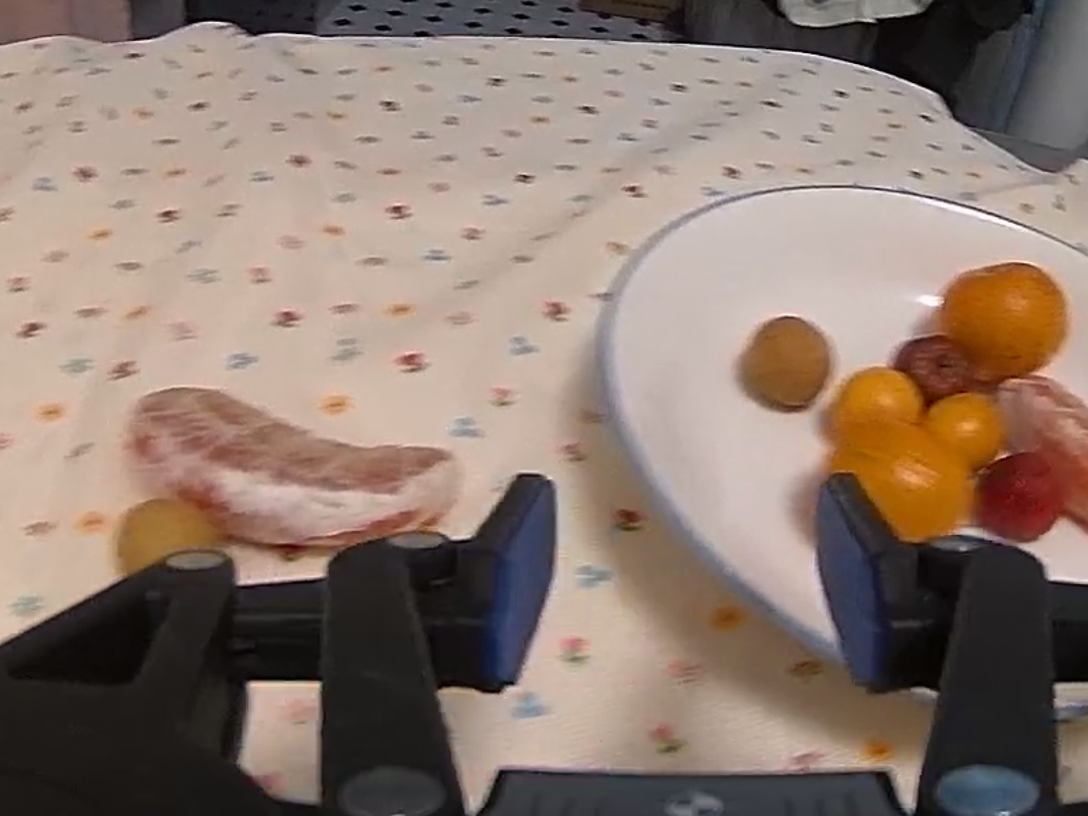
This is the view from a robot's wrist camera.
If you cropped rows off the bottom of the photo one at a time, which of the orange at (1008, 314) or the small dark red fruit at (1023, 493) would disappear first? Answer: the small dark red fruit
A hand reaching in from which edge of the photo is less likely to knock the small tan round fruit at (786, 358), right or left? Answer: left
In the camera image, which way does the gripper travel when it goes straight from the small tan round fruit at (786, 358) over to the small dark red fruit at (1023, 493): left or right? Answer: right
